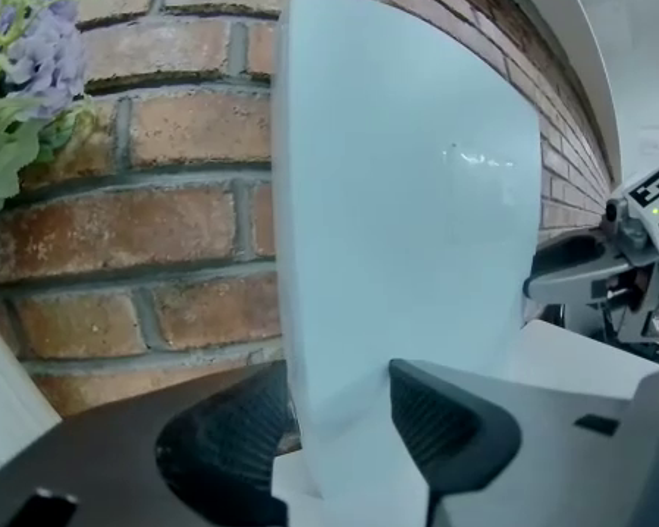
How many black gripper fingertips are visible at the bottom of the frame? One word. Two
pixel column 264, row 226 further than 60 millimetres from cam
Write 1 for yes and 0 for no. 1
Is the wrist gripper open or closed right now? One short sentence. The gripper is open, with a gap between its fingertips.
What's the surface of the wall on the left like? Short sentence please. It's rough reddish-brown brick with grey mortar lines.
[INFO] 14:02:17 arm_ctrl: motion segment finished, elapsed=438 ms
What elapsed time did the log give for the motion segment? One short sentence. The log gave an elapsed time of 438 ms.
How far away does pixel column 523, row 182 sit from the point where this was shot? From the look of it, pixel column 523, row 182 is 126 millimetres from the camera.
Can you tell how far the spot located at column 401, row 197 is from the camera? Relative to the camera, the spot located at column 401, row 197 sits at a depth of 95 millimetres.
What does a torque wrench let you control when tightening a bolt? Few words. How much torque is applied
